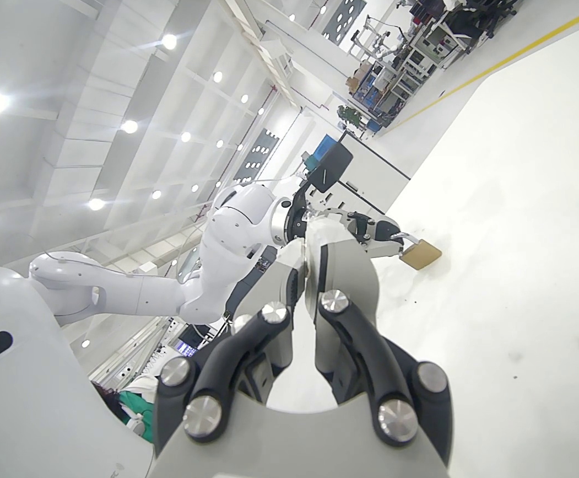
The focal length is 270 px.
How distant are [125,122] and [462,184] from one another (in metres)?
4.652

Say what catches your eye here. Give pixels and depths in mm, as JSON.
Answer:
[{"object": "small brass padlock", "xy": [420, 253], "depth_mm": 352}]

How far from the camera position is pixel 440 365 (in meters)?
0.238

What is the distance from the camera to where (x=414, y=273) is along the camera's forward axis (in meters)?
0.374

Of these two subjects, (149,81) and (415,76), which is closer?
(149,81)

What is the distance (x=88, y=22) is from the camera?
256.9 cm

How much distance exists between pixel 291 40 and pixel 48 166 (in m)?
5.136

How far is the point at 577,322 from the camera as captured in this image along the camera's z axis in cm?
15.3

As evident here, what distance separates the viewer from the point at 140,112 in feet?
12.870

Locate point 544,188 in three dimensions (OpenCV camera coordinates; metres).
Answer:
(0.250, -0.050, 0.242)

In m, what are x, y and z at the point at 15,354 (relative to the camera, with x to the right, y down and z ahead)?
(-0.359, 0.152, 0.315)

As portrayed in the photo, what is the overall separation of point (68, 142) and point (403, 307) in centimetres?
431.9

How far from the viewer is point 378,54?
237.27 inches

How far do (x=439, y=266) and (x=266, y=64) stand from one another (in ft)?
22.586

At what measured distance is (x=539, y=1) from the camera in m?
2.710

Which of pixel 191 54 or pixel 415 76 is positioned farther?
pixel 415 76

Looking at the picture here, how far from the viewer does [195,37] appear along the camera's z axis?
3.943 metres

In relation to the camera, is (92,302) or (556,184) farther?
(92,302)
